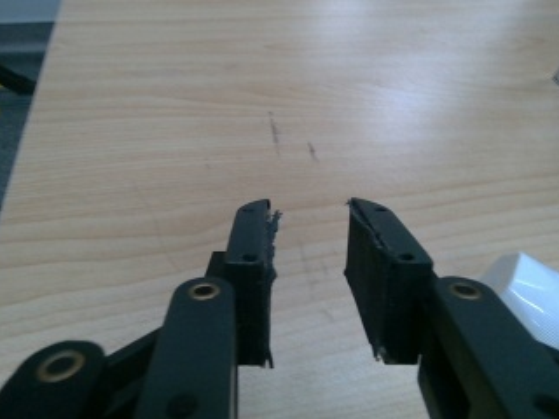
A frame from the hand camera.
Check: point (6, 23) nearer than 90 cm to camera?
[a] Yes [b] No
b
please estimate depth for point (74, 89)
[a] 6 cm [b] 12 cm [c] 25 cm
c
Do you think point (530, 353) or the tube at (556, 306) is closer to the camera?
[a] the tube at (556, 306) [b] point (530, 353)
b
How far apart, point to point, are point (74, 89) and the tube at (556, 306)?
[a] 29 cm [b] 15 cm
a
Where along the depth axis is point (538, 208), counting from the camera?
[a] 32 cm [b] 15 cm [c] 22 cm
c
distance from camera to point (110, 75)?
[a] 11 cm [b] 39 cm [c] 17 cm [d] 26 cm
d
